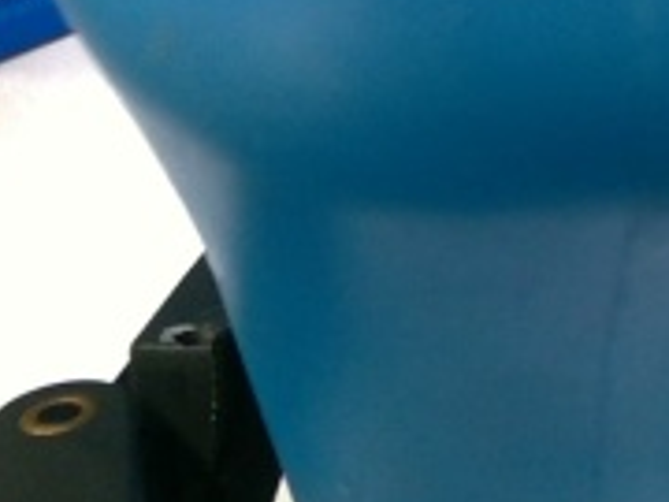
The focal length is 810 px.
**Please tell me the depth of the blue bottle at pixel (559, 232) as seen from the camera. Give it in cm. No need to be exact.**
Somewhere near 4 cm.

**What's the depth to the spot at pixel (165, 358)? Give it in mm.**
It's 78 mm away.

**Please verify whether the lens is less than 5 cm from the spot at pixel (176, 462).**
No.

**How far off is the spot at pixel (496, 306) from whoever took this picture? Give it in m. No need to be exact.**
It's about 0.05 m away.

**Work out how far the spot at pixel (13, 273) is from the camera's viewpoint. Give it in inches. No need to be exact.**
10 in.

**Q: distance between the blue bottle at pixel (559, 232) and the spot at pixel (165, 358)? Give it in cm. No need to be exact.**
About 5 cm, straight-line.

